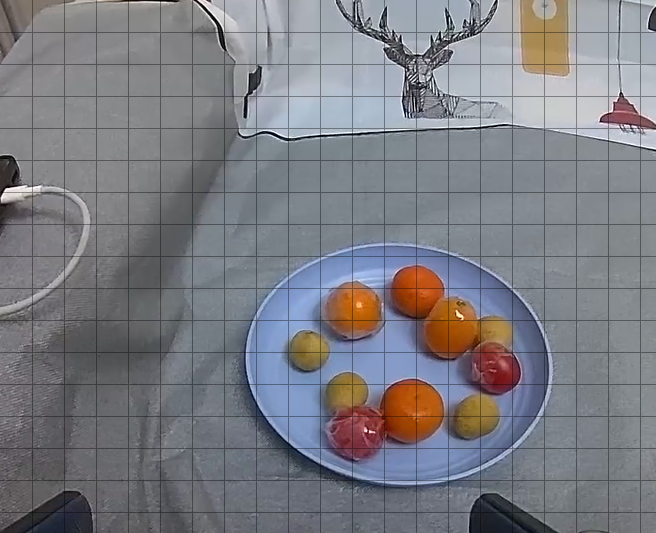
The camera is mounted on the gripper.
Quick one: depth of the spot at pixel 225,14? 20.7 inches
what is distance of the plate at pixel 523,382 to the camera 14.0 inches
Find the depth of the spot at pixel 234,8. 22.7 inches
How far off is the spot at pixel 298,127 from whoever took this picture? 24.7 inches
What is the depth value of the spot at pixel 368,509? 12.1 inches
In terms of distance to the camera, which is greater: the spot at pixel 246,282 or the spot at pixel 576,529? the spot at pixel 246,282
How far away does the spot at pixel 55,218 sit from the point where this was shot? 11.0 inches
